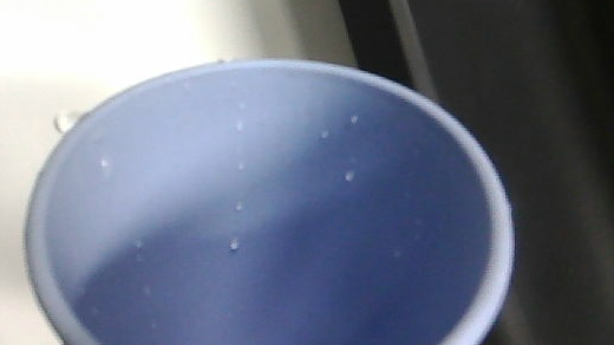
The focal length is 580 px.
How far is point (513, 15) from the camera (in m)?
0.253
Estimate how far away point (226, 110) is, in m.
0.125
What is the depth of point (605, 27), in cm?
26.1
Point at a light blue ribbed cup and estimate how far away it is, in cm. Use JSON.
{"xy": [274, 238], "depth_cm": 14.9}
